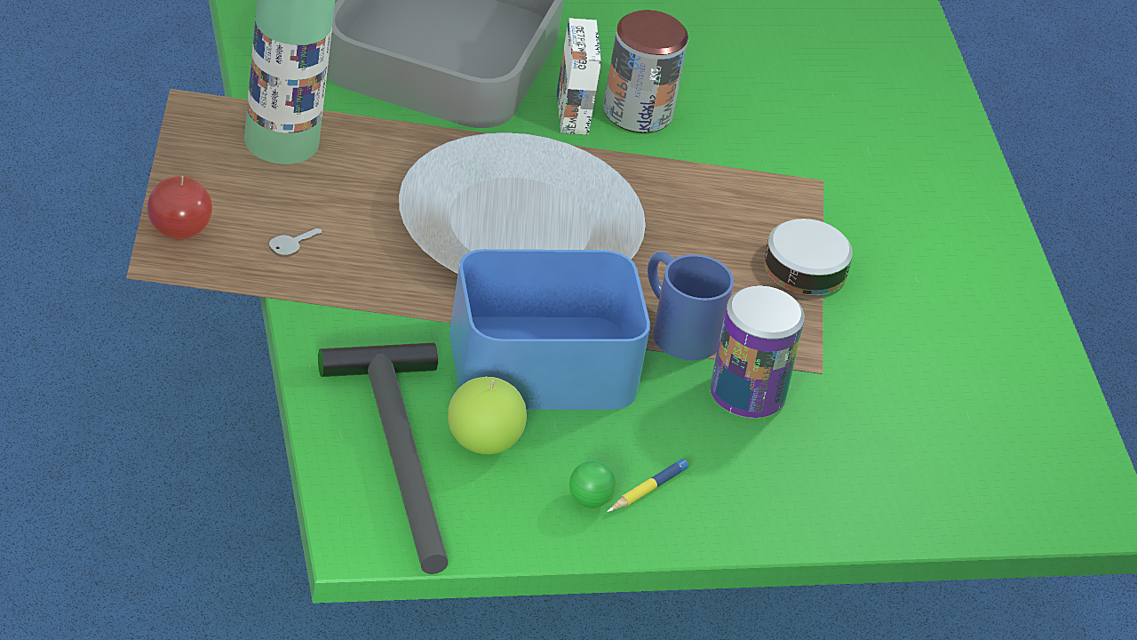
1. Can you see whether the spot at 116,238 or the mug at 689,304 is farther from the camera?
the spot at 116,238
2. Can you see whether the spot at 534,623 or the can at 757,352 is farther from the camera?
the spot at 534,623
3. Can you see whether the ball at 592,484 or the spot at 59,626 is farther from the camera?
the spot at 59,626
4. Range to the spot at 584,343?
around 3.36 metres
5. What's the camera depth reading for the hammer at 397,430?
around 3.33 metres
6. How far do you reckon the ball at 592,484 is from the hammer at 397,430?
around 0.19 metres
7. nearer the camera? the spot at 602,484 or the spot at 254,356
the spot at 602,484
8. What's the camera depth reading for the spot at 169,186?
around 3.50 metres
